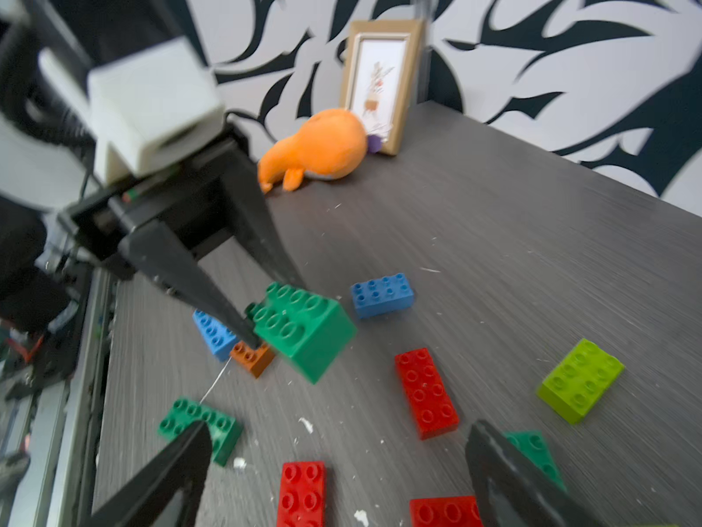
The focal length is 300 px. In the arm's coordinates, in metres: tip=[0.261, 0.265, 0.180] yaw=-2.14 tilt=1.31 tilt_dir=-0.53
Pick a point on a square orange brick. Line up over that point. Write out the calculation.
Square orange brick: pixel (252, 359)
Where the gripper would land: below the picture
Gap right in the picture ≈ -0.112 m
Gap up in the picture ≈ 0.121 m
Picture right, in the arm's axes = (cos(yaw), sin(yaw)) = (cos(-2.14), sin(-2.14)) = (-0.539, -0.842)
Picture up, in the arm's axes = (-sin(yaw), cos(yaw)) = (0.842, -0.539)
Move = gap right · picture right + gap up · picture up = -0.112 · (-0.539, -0.842) + 0.121 · (0.842, -0.539) = (0.162, 0.029) m
New position = tip + move = (0.261, 0.265) + (0.162, 0.029) = (0.423, 0.294) m
Length of the move = √(0.162² + 0.029²) = 0.165 m
Lined up before moving (within 0.02 m)? 0.165 ≥ 0.02, so no
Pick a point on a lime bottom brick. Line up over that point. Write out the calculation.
Lime bottom brick: pixel (580, 379)
Where the gripper would land: below the picture
Gap right in the picture ≈ 0.170 m
Gap up in the picture ≈ 0.085 m
Picture right, in the arm's axes = (cos(yaw), sin(yaw)) = (cos(-2.14), sin(-2.14)) = (-0.539, -0.842)
Picture up, in the arm's axes = (-sin(yaw), cos(yaw)) = (0.842, -0.539)
Move = gap right · picture right + gap up · picture up = 0.170 · (-0.539, -0.842) + 0.085 · (0.842, -0.539) = (-0.020, -0.189) m
New position = tip + move = (0.261, 0.265) + (-0.020, -0.189) = (0.241, 0.076) m
Length of the move = √((-0.020)² + (-0.189)²) = 0.190 m
Lined up before moving (within 0.02 m)? 0.190 ≥ 0.02, so no
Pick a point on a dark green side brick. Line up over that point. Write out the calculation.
Dark green side brick: pixel (302, 323)
Where the gripper would land: below the picture
Gap right in the picture ≈ -0.022 m
Gap up in the picture ≈ 0.051 m
Picture right, in the arm's axes = (cos(yaw), sin(yaw)) = (cos(-2.14), sin(-2.14)) = (-0.539, -0.842)
Picture up, in the arm's axes = (-sin(yaw), cos(yaw)) = (0.842, -0.539)
Move = gap right · picture right + gap up · picture up = -0.022 · (-0.539, -0.842) + 0.051 · (0.842, -0.539) = (0.055, -0.009) m
New position = tip + move = (0.261, 0.265) + (0.055, -0.009) = (0.316, 0.256) m
Length of the move = √(0.055² + (-0.009)²) = 0.056 m
Lined up before moving (within 0.02 m)? 0.056 ≥ 0.02, so no
